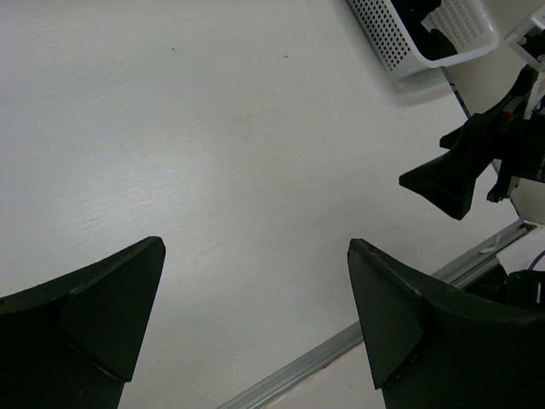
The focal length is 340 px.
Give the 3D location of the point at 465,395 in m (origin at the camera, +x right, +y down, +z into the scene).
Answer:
(0.040, 0.038, 0.067)

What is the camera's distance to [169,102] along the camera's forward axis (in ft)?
1.700

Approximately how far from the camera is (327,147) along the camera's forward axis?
0.600 meters

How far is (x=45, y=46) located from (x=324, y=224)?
497 millimetres

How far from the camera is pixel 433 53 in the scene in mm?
699

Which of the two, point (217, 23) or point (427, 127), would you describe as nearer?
point (217, 23)

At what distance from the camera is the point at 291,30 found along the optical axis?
2.109 feet

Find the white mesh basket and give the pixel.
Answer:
(383, 38)

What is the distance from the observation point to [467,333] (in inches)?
2.40

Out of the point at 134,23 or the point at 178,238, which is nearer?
the point at 178,238

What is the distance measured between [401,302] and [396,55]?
0.677 meters

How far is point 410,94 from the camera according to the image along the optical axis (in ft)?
2.332

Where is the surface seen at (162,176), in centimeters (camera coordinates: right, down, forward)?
(-15.3, -4.4, 48.5)

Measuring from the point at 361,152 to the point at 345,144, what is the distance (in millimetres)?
36

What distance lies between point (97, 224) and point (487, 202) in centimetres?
74.8

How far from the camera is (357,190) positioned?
1.966 ft

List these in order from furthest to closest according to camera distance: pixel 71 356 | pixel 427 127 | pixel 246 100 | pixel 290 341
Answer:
pixel 427 127
pixel 246 100
pixel 290 341
pixel 71 356

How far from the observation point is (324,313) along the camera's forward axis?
0.519 metres
